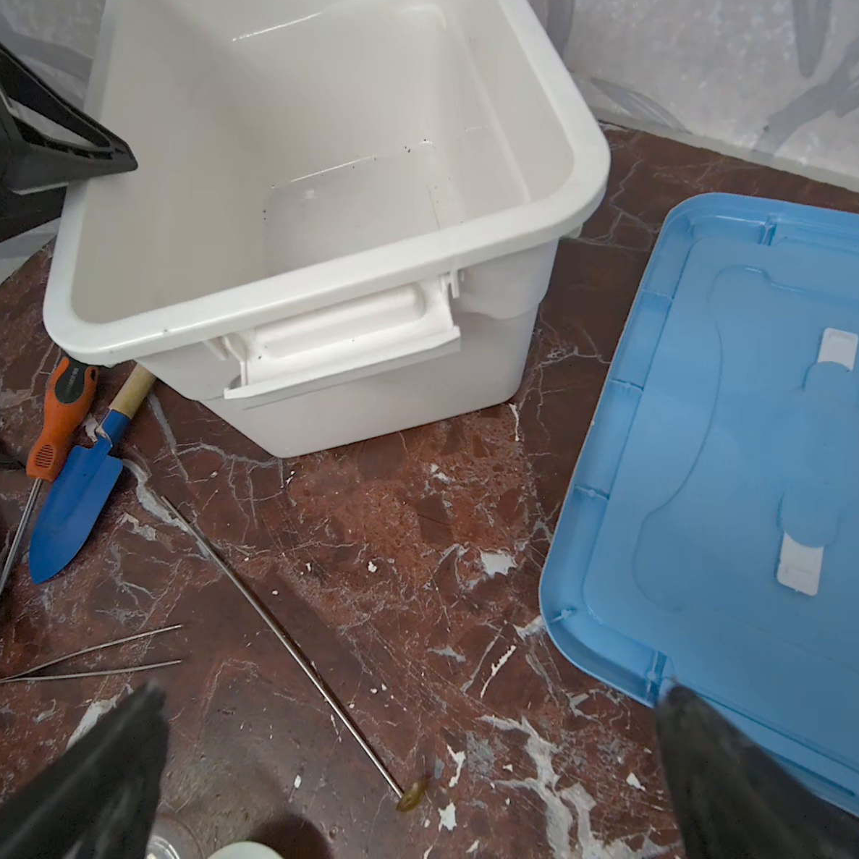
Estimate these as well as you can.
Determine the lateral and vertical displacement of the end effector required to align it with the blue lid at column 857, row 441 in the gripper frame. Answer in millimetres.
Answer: 267 millimetres to the right, then 47 millimetres down.
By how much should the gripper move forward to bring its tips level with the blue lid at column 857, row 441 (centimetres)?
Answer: 18.7 centimetres.
